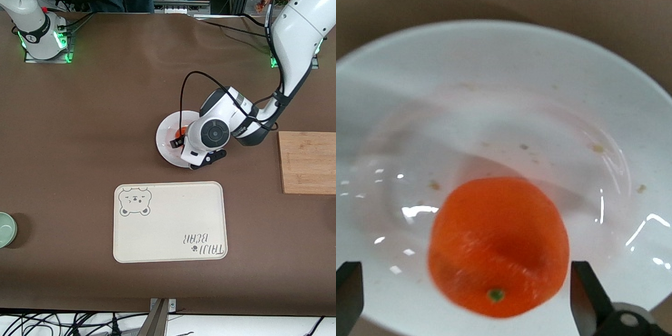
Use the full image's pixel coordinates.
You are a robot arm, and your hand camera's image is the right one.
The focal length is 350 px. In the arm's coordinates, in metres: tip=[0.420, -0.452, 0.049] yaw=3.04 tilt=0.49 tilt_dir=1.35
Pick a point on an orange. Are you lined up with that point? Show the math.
Orange: pixel (498, 245)
Where the gripper would land: (468, 262)
Offset right in the picture ≈ 0.014 m
Offset up in the picture ≈ 0.006 m
Picture right, in the arm's axes = (cos(yaw), sin(yaw)) = (cos(3.04), sin(3.04)) = (-0.995, 0.101)
Picture up, in the arm's axes = (-sin(yaw), cos(yaw)) = (-0.101, -0.995)
Move = offset right × picture right + offset up × picture up = 0.014 × (-0.995, 0.101) + 0.006 × (-0.101, -0.995) = (-0.015, -0.005) m
New position = tip + move = (0.420, -0.452) + (-0.015, -0.005) = (0.405, -0.457) m
Length of the move = √((-0.015)² + (-0.005)²) = 0.016 m
Lined up (within 0.02 m)? 0.016 < 0.02, so yes
